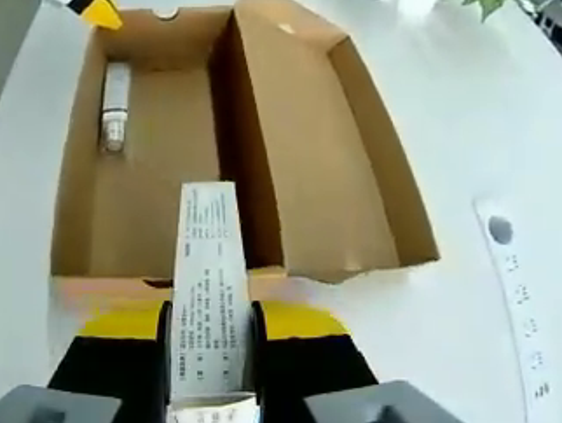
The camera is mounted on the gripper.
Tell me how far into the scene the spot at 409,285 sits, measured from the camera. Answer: 0.345 m
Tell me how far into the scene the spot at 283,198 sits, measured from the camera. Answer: 0.263 m
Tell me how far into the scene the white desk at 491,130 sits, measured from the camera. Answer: 0.481 m
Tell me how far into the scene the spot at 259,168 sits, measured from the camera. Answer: 0.289 m
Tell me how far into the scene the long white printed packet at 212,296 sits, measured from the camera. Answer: 0.120 m
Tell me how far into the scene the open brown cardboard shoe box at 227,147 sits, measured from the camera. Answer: 0.371 m
